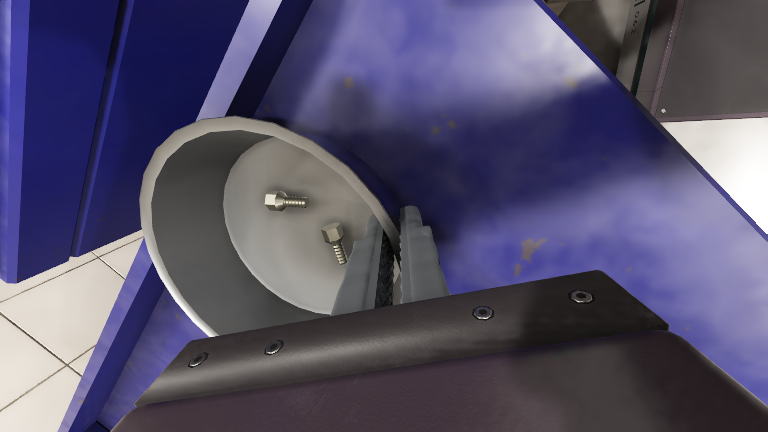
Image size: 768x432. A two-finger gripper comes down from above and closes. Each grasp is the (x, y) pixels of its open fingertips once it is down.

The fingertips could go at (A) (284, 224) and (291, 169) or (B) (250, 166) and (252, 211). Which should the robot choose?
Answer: A

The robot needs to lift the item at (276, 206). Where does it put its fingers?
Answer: [[293, 176], [293, 221]]

